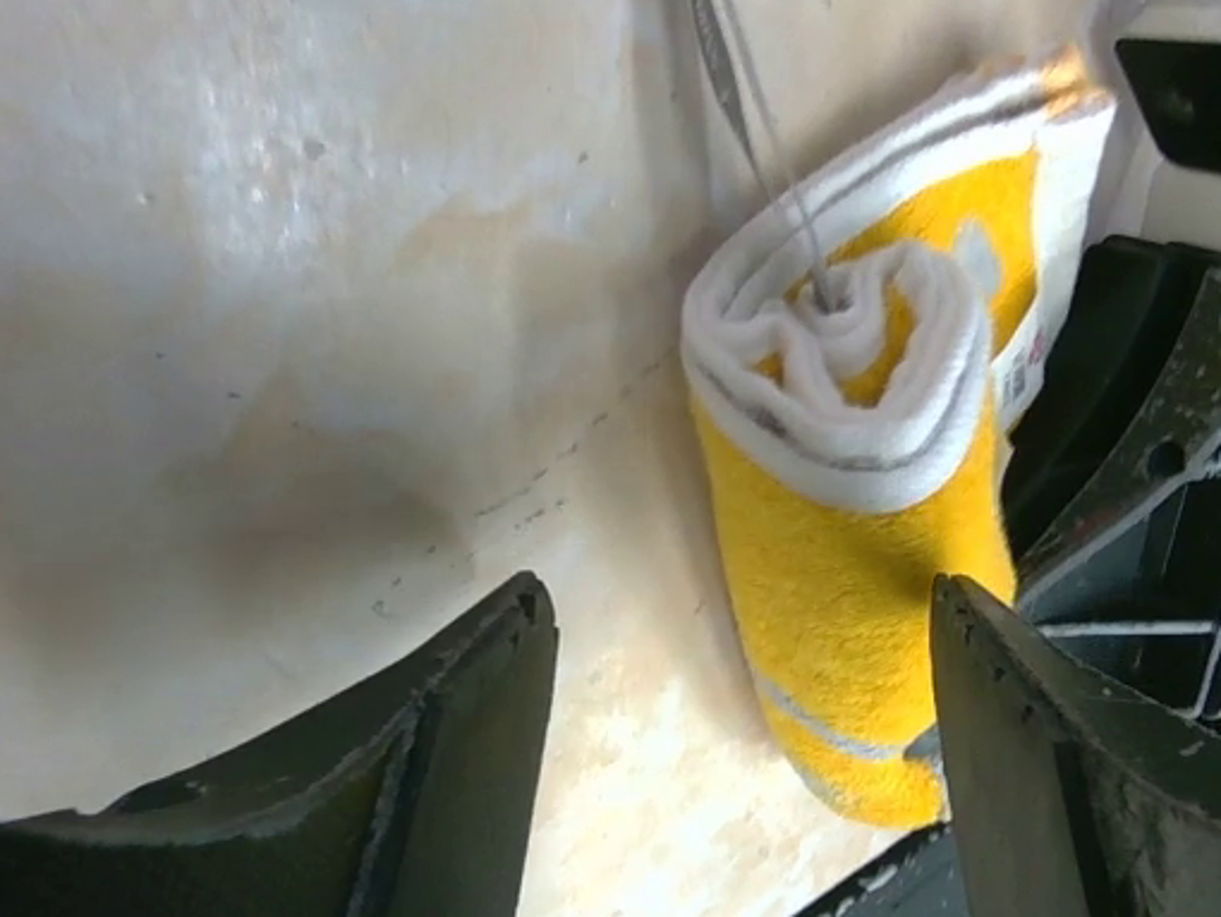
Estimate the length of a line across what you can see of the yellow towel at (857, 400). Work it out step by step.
True span ≈ 12.2 cm
Endpoints: (787, 749), (917, 109)
Span in pixels = √((917 − 787)² + (749 − 109)²) = 653 px
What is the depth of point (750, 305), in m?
0.167
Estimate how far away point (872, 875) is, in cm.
30.1
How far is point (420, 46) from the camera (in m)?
0.123
